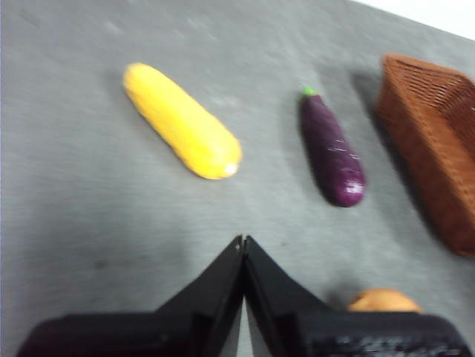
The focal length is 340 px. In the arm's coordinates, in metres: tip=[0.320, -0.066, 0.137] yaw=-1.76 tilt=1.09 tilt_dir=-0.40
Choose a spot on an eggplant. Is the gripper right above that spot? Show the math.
Eggplant: at (335, 165)
Where the gripper would land: (171, 333)
Offset right in the image ~ 0.134 m
Offset up in the image ~ 0.160 m
Image right, in the arm's axes = (cos(yaw), sin(yaw)) = (cos(-1.76), sin(-1.76)) = (-0.188, -0.982)
Image up, in the arm's axes = (-sin(yaw), cos(yaw)) = (0.982, -0.188)
Move = offset right * image right + offset up * image up = 0.134 * (-0.188, -0.982) + 0.160 * (0.982, -0.188) = (0.132, -0.162) m
New position = tip + move = (0.320, -0.066) + (0.132, -0.162) = (0.452, -0.228) m
Distance to move = sqrt(0.132**2 + (-0.162)**2) = 0.209 m
Lined up (within 0.02 m)? 0.209 >= 0.02, so no
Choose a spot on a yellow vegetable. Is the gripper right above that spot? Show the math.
Yellow vegetable: at (202, 141)
Where the gripper would land: (171, 333)
Offset right in the image ~ -0.002 m
Offset up in the image ~ 0.140 m
Image right, in the arm's axes = (cos(yaw), sin(yaw)) = (cos(-1.76), sin(-1.76)) = (-0.188, -0.982)
Image up, in the arm's axes = (-sin(yaw), cos(yaw)) = (0.982, -0.188)
Move = offset right * image right + offset up * image up = -0.002 * (-0.188, -0.982) + 0.140 * (0.982, -0.188) = (0.138, -0.024) m
New position = tip + move = (0.320, -0.066) + (0.138, -0.024) = (0.458, -0.090) m
Distance to move = sqrt(0.138**2 + (-0.024)**2) = 0.140 m
Lined up (within 0.02 m)? 0.140 >= 0.02, so no
